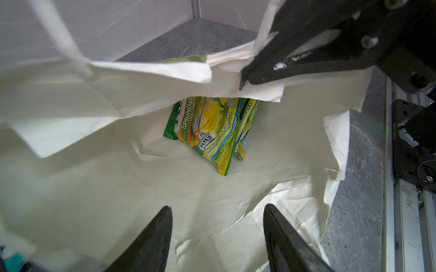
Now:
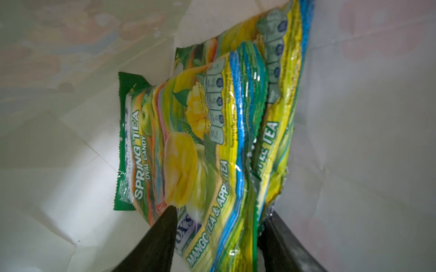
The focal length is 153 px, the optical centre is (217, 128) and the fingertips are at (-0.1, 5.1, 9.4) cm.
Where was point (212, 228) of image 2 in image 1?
[219, 138]
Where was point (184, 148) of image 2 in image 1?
[214, 108]
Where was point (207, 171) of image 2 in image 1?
[222, 118]
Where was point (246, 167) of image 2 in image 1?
[238, 116]
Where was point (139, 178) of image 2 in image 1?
[186, 120]
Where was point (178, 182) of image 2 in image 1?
[207, 122]
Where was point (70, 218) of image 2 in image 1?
[144, 137]
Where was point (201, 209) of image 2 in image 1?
[216, 133]
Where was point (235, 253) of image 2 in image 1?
[226, 146]
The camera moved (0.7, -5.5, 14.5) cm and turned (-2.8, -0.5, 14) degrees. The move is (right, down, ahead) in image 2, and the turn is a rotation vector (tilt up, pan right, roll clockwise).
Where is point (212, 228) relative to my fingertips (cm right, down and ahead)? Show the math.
In image 1: (219, 138)
Lens distortion: small
Corrected for the turn = (219, 138) rotated by (2.8, 0.5, -14) degrees = (222, 130)
Parallax in y = 130 - 228 = -98 px
Pixels from centre = 130 - 128 = 2 px
Depth = (focal length * move down - pixels from centre * move ahead) / parallax = (153 * (-5.5) - 2 * 14.5) / (-98) = (-841.5 - 29) / (-98) = -870.5 / (-98) = 8.9 cm
Right of the camera: about -0.3 cm
Down from the camera: about 5.4 cm
From the fingertips = (right, down, depth) - fingertips = (-0.3, 5.4, 8.9) - (-0.1, 5.1, 9.4) = (-0.2, 0.3, -0.5) cm
Would closing now pinch that exact spot? yes
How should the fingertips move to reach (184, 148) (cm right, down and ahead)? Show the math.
In image 1: (214, 108)
Lens distortion: small, but non-square pixels can throw off triangulation
Depth: about 10.0 cm
Right of the camera = (x - centre x) * depth / focal length = (184 - 217) * 10.0 / 153 = -2.2 cm
Down from the camera = (y - centre y) * depth / focal length = (148 - 128) * 10.0 / 153 = 1.3 cm
From the fingertips = (right, down, depth) - fingertips = (-2.2, 1.3, 10.0) - (-0.1, 5.1, 9.4) = (-2.1, -3.8, 0.6) cm
Would closing now pinch that exact spot? no
